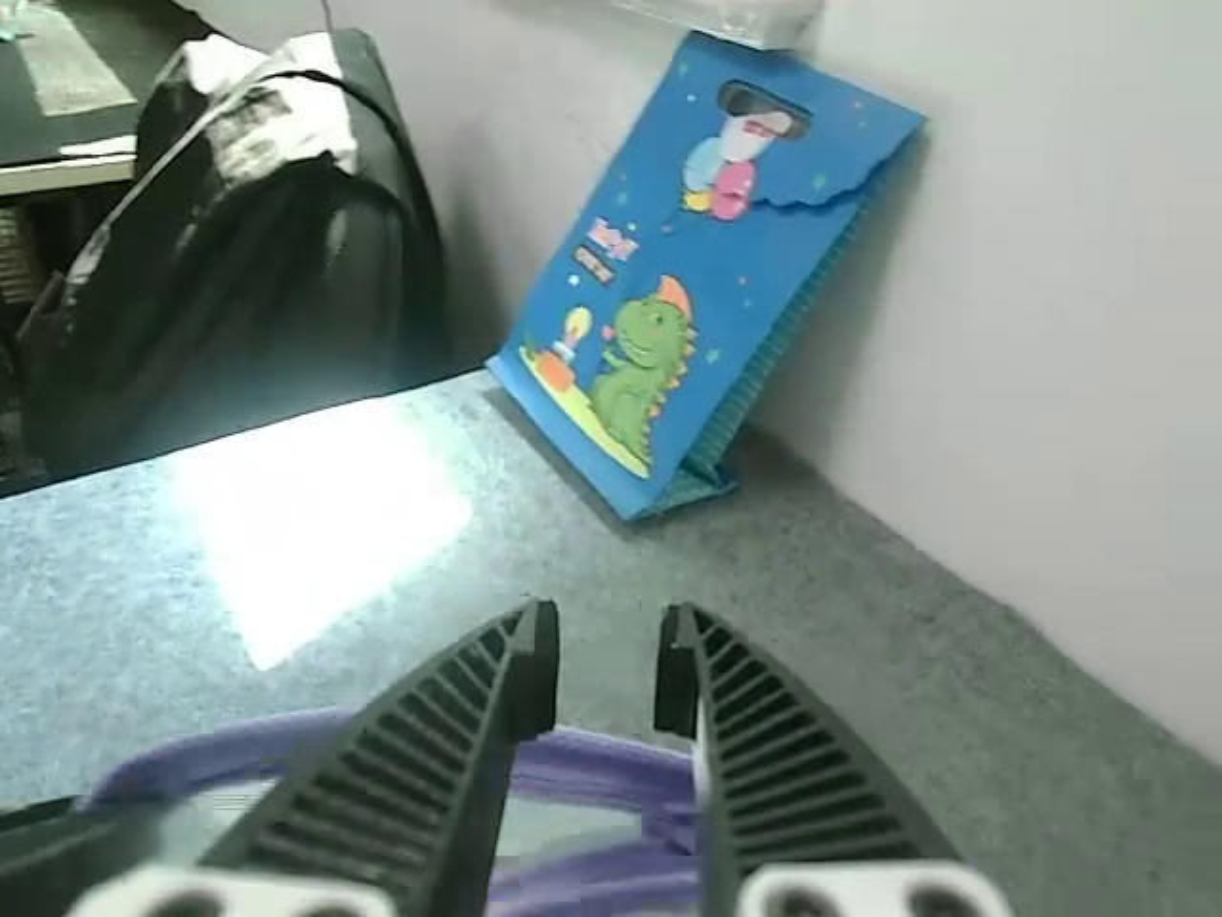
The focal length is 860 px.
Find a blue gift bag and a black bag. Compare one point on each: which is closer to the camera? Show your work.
Blue gift bag: pixel (707, 268), depth: about 50.2 cm
Black bag: pixel (231, 230), depth: about 68.7 cm
Comparison: 50.2 < 68.7
Closer: blue gift bag
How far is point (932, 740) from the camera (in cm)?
40.7
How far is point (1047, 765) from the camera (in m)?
0.401
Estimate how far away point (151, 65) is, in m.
1.257
